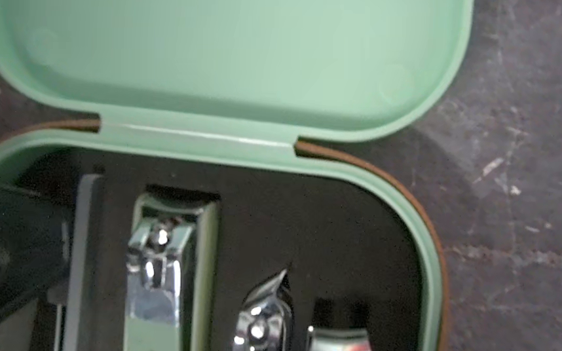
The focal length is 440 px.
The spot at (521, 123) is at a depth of 4 in.
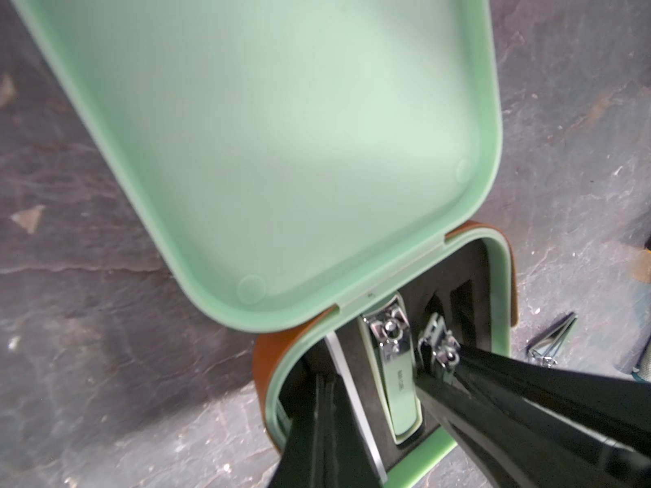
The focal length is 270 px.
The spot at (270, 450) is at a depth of 4 in.
